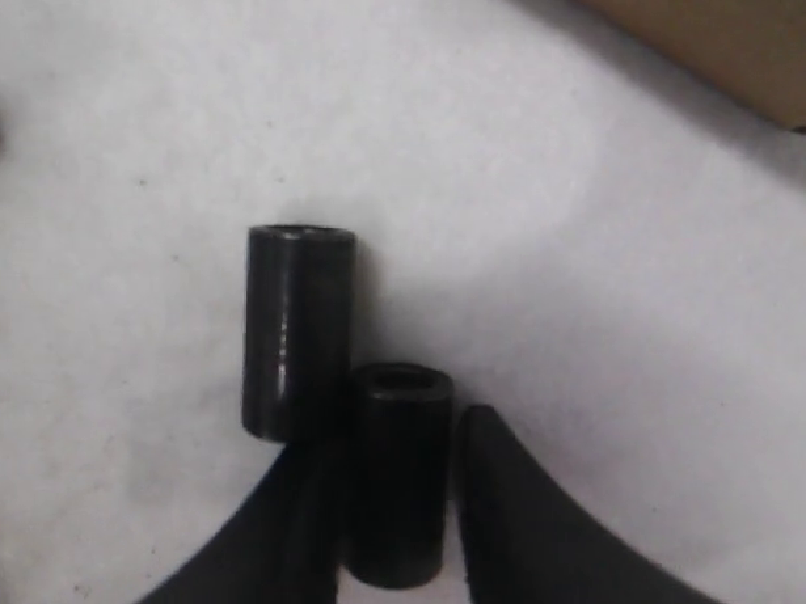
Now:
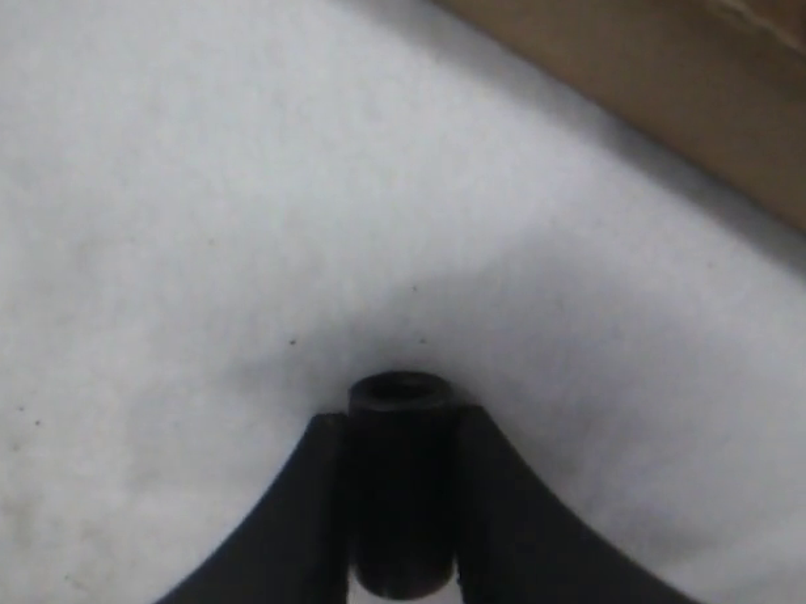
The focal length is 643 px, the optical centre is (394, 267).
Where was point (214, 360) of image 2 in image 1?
[54, 201]
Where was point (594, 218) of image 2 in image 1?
[448, 40]
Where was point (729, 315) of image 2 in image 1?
[595, 145]
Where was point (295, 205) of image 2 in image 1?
[131, 27]
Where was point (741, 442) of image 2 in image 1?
[616, 284]
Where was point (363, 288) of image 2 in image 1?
[210, 120]
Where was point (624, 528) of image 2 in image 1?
[500, 380]
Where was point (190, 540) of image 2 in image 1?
[40, 401]
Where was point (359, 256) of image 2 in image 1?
[203, 84]
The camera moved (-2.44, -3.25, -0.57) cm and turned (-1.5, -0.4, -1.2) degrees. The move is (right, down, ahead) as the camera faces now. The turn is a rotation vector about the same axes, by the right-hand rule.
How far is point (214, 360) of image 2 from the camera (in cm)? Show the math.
Same point in image 1: (54, 201)
Lens distortion: small
With the camera's turn undone = (54, 201) rotated by (1.5, 0.4, 1.2) degrees = (60, 177)
Shift in y = 177 - 360 = -183 px
Pixels from centre = 177 - 267 = -90 px
Depth = (focal length · move down - pixels from centre · move ahead) / shift = (643 · (-3.25) - (-90) · (-0.57)) / (-183) = (-2089.75 - 51.3) / (-183) = -2141.05 / (-183) = 11.7 cm
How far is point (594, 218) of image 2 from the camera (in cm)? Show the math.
Same point in image 1: (448, 40)
Lens distortion: small
With the camera's turn undone = (448, 40) rotated by (1.5, 0.4, 1.2) degrees = (458, 22)
Shift in y = 22 - 218 = -196 px
Pixels from centre = 22 - 267 = -245 px
Depth = (focal length · move down - pixels from centre · move ahead) / shift = (643 · (-3.25) - (-245) · (-0.57)) / (-196) = (-2089.75 - 139.65) / (-196) = -2229.4 / (-196) = 11.4 cm
